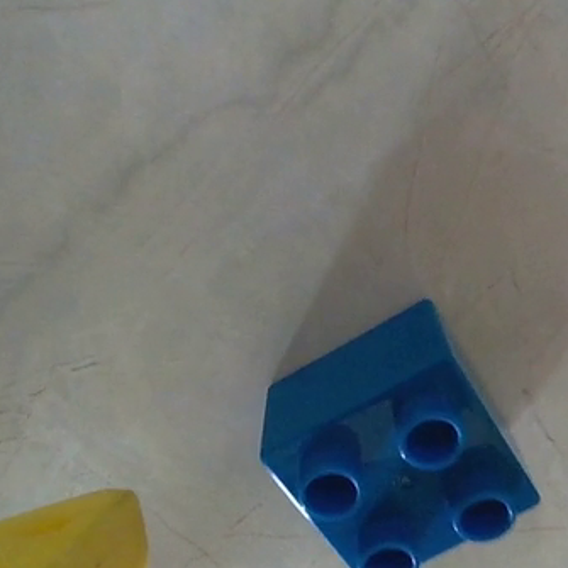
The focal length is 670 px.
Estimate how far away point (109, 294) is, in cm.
10.4
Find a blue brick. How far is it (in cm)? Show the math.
Position in the image: (395, 448)
Edges: (331, 353), (442, 551)
Apparent size = √((442 − 331)² + (551 − 353)²) = 227 px
True size ≈ 3.5 cm
Depth = focal length × true size / apparent size = 670 × 3.5 / 227 = 10.3 cm
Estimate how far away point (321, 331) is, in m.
0.109
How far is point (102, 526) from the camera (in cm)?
8.0
